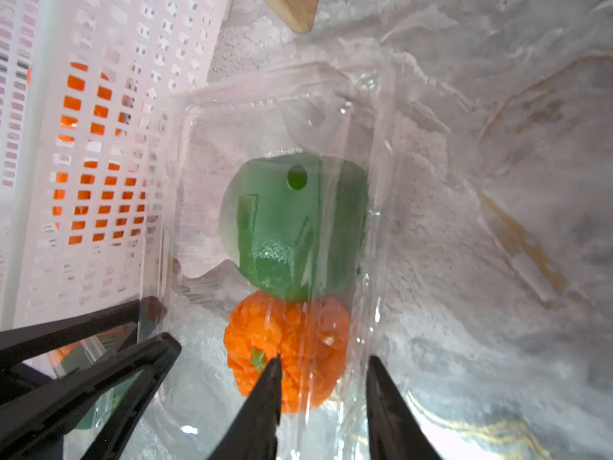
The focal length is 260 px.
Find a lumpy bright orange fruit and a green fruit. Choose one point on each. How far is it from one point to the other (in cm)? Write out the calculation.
Lumpy bright orange fruit: pixel (273, 326), depth ≈ 11.3 cm
Green fruit: pixel (291, 246), depth ≈ 11.1 cm
Difference across the image ≈ 3.4 cm
Depth difference = 11.3 − 11.1 = 0.2 cm
Total distance = √(difference across the image² + depth difference²) = √(3.4² + 0.2²) = 3.4 cm
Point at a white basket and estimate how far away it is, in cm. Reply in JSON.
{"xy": [46, 267], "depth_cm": 15.9}
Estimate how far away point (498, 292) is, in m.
0.114
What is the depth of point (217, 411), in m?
0.211
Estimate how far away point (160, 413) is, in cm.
25.7
